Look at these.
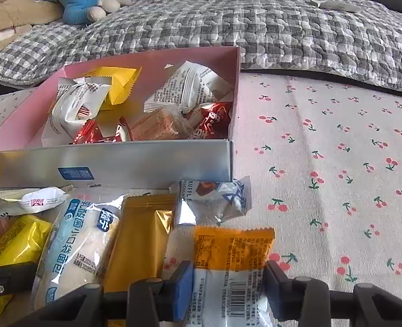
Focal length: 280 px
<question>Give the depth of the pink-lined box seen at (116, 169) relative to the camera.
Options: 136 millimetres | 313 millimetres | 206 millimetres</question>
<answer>206 millimetres</answer>
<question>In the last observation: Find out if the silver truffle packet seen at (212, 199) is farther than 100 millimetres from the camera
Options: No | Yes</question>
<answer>Yes</answer>
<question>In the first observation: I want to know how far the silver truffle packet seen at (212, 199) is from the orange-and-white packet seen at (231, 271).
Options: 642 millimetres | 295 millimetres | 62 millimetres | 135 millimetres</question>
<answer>62 millimetres</answer>
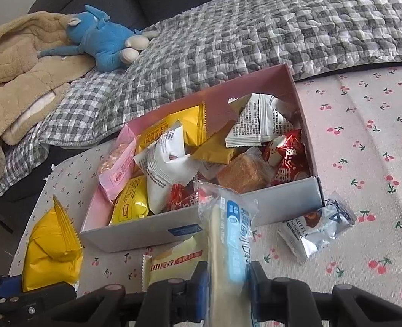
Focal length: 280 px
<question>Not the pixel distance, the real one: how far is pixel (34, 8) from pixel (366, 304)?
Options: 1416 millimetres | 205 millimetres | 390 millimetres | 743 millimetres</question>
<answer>1416 millimetres</answer>
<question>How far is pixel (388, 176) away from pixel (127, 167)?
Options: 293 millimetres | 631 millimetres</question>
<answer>293 millimetres</answer>
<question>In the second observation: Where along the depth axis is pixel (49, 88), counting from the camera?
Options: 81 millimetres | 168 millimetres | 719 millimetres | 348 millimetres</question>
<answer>719 millimetres</answer>
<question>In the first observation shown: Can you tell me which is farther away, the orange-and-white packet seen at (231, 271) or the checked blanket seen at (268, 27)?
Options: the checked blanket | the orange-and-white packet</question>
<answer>the checked blanket</answer>
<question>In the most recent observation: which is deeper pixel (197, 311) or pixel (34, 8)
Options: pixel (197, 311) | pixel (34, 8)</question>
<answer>pixel (34, 8)</answer>
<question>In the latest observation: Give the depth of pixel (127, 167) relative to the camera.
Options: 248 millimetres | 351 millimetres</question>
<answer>351 millimetres</answer>
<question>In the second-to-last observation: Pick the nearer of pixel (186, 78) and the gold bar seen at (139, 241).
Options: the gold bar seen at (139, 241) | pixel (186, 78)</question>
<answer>the gold bar seen at (139, 241)</answer>
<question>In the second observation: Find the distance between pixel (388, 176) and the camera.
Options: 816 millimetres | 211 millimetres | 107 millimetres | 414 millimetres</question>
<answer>211 millimetres</answer>
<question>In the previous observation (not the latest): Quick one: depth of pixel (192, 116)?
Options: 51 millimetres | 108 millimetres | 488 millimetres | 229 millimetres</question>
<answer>229 millimetres</answer>
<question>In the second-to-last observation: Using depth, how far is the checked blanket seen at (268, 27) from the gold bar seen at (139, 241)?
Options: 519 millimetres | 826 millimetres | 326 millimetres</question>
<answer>326 millimetres</answer>
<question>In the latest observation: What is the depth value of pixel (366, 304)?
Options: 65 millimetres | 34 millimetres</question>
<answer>65 millimetres</answer>
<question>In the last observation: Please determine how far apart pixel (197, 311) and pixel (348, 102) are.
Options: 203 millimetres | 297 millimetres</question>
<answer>297 millimetres</answer>
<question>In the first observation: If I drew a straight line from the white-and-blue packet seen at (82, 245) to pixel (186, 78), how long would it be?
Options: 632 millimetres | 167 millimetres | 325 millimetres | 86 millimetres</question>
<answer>167 millimetres</answer>
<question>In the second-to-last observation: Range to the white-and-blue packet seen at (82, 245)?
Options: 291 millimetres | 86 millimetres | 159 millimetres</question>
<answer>159 millimetres</answer>
